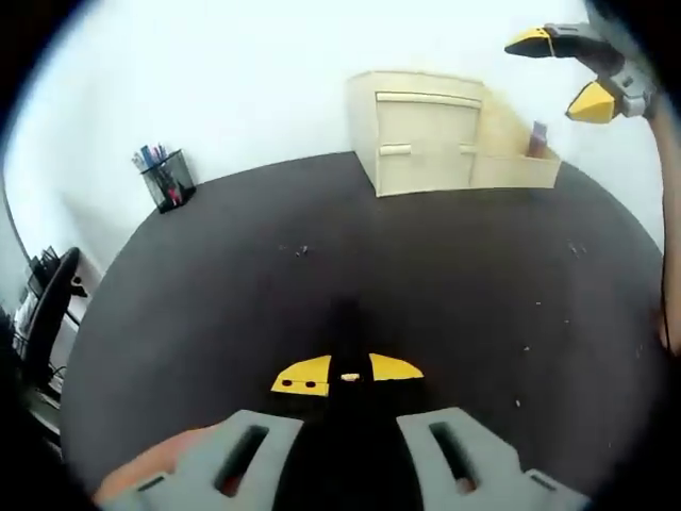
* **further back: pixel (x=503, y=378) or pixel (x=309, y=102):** Pixel (x=309, y=102).
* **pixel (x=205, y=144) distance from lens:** 353 mm.
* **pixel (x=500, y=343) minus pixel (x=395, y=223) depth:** -104 mm.
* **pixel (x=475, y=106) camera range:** 184 mm.
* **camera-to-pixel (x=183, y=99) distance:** 275 mm.
